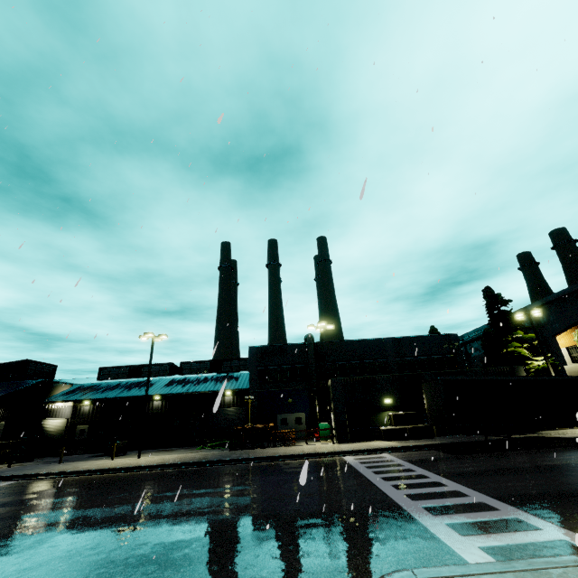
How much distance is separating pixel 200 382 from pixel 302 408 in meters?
13.9

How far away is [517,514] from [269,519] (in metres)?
6.62

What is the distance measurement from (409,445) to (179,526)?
15888 mm

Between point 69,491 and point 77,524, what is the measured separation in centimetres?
656

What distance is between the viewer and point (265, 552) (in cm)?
644

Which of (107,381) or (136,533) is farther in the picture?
(107,381)

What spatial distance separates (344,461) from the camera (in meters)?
17.0

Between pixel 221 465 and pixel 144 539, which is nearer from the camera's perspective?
pixel 144 539

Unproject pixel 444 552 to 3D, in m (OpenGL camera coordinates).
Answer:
(3.18, -5.37, -5.90)

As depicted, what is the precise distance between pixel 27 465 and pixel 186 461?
1480cm

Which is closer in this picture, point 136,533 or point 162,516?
point 136,533

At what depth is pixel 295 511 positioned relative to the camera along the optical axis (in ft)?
29.3

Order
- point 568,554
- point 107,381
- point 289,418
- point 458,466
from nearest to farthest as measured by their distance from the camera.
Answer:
1. point 568,554
2. point 458,466
3. point 289,418
4. point 107,381

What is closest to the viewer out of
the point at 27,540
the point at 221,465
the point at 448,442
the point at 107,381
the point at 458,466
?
the point at 27,540

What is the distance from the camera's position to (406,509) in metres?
8.42

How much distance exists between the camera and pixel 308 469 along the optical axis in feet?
50.3

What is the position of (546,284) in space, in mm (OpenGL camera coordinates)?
(46589, 734, -52219)

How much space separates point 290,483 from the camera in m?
12.5

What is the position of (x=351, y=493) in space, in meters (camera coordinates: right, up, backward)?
(2.26, -7.36, -10.40)

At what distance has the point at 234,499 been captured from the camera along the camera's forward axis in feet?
34.9

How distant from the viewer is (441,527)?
23.1 ft

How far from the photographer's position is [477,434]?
882 inches

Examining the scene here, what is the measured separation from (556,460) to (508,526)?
9925mm
